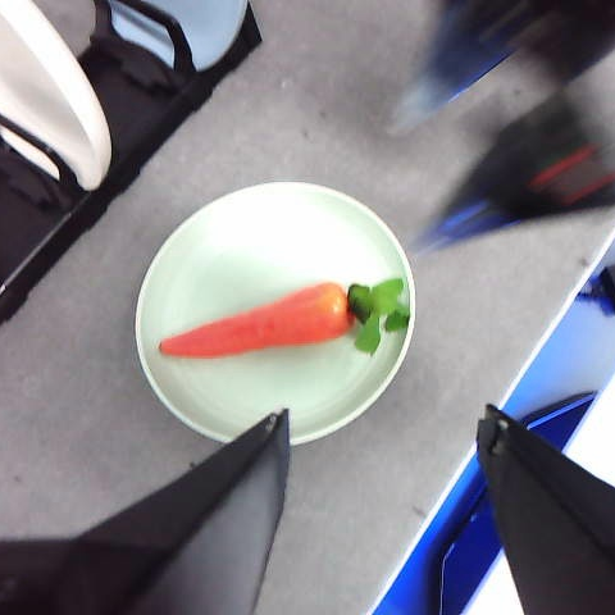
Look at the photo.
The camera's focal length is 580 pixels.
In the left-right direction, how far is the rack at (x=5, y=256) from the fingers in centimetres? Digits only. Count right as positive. -30
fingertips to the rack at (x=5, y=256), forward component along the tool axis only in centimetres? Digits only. 32
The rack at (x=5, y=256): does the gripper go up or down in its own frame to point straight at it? down
